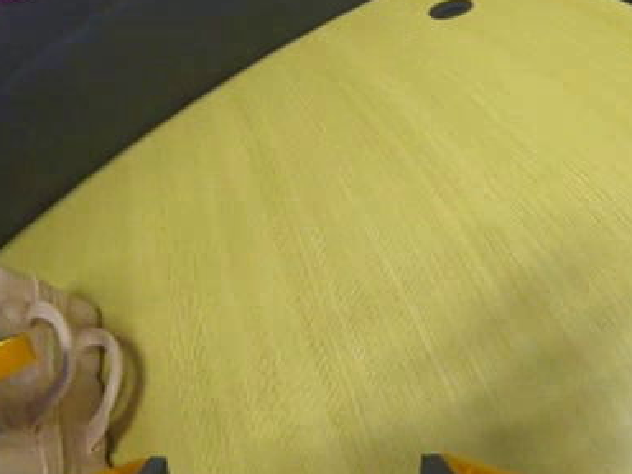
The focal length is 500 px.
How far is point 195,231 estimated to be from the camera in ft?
1.792

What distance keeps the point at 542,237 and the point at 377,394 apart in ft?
0.582

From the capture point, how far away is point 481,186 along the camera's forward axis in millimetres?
388

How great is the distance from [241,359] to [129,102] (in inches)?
18.50

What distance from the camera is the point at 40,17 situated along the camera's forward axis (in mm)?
467

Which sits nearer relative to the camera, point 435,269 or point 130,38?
point 435,269

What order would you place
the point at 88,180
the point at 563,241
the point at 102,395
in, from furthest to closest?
the point at 88,180, the point at 102,395, the point at 563,241

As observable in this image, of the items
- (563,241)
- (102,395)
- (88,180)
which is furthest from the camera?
(88,180)

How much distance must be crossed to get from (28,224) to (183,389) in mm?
570

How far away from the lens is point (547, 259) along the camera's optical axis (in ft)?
1.072

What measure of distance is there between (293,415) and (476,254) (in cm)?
19.8

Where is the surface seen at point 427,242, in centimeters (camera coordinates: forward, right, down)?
(38.7, 8.7, 0.4)

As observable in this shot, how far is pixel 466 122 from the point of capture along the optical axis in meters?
0.430

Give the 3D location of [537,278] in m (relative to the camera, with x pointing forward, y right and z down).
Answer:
(0.324, 0.156, 0.028)

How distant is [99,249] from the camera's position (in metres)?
0.638

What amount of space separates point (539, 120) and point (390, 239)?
183 mm

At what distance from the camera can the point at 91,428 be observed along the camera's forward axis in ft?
1.401

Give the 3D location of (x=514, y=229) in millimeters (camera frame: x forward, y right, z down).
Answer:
(353, 149, -11)

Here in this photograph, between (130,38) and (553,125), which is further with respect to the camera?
(130,38)

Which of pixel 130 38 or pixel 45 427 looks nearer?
pixel 45 427

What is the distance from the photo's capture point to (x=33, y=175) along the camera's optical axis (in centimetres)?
69.1

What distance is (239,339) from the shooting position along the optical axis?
0.434 metres

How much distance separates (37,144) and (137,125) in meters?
0.158
